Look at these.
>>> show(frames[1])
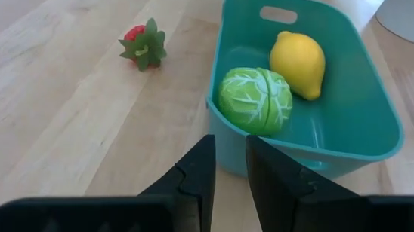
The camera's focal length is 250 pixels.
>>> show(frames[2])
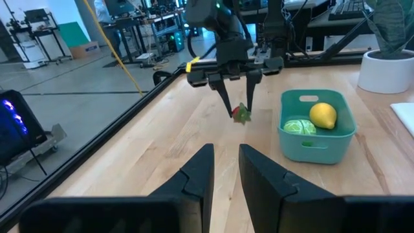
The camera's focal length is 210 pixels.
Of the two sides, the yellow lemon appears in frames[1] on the right.
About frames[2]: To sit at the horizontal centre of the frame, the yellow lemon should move left.
